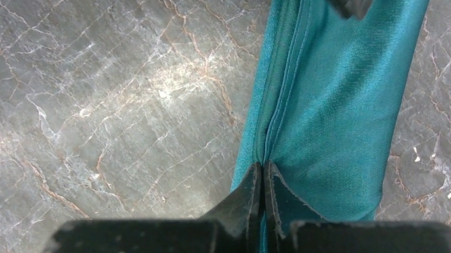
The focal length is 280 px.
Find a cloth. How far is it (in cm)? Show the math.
Pixel: (334, 62)
Opposite edges: (257, 68), (400, 104)
Size in the image = sqrt((400 - 257)**2 + (104 - 68)**2) = 147 px
Real size ~ 8.2 cm
Distance = focal length * real size / size in the image = 280 * 8.2 / 147 = 15.6 cm
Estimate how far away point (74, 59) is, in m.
0.151
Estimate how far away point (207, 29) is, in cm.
15.5
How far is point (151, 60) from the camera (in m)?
0.154
